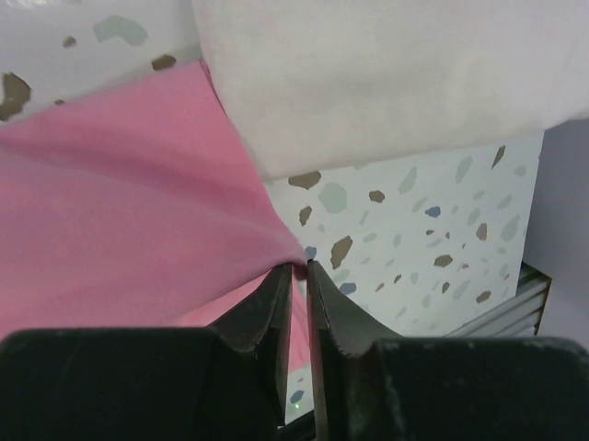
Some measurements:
From the lens, the pink t-shirt at <120, 202> is about 6.0 in away.
From the lens, the cream-white t-shirt at <367, 83> is about 6.1 in away.
From the lens, the spot at <69, 171> is about 5.8 in away.
From the lens, the spot at <177, 229> is about 6.3 in away.
From the lens, the spot at <25, 282> is about 6.0 in away.
From the lens, the spot at <78, 321> is about 6.4 in away.
From where the picture was taken, the spot at <361, 141> is about 6.9 in away.
The image puts the spot at <367, 197> at a depth of 9.5 in.
